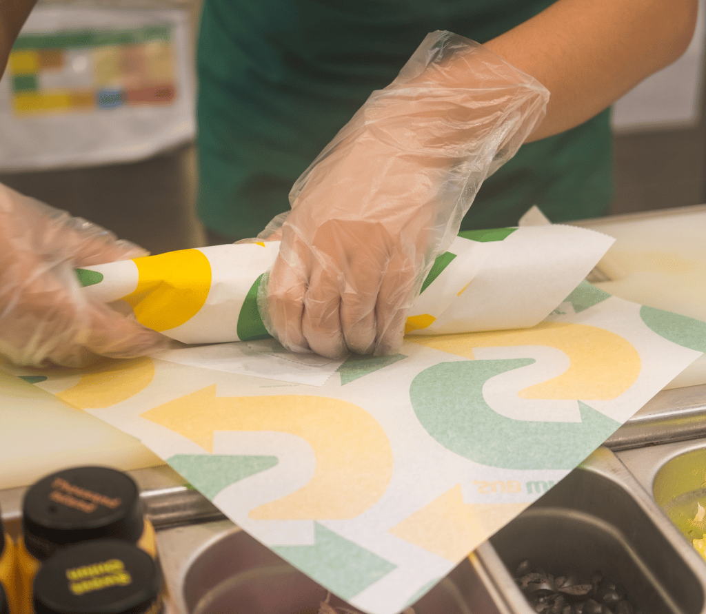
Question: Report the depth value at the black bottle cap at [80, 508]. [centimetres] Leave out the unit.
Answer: 48.1

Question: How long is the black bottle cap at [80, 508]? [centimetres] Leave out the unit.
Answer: 5.5

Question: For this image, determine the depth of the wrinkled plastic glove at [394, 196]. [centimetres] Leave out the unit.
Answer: 68.7

